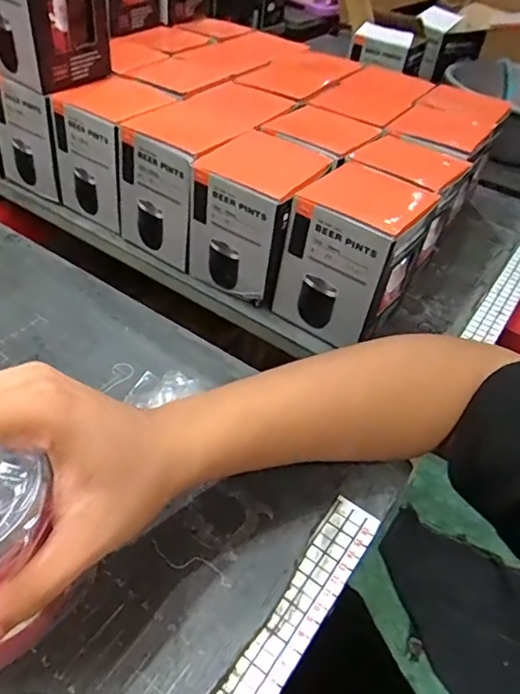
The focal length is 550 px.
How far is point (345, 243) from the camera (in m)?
0.442
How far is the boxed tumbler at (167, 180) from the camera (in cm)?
55.8
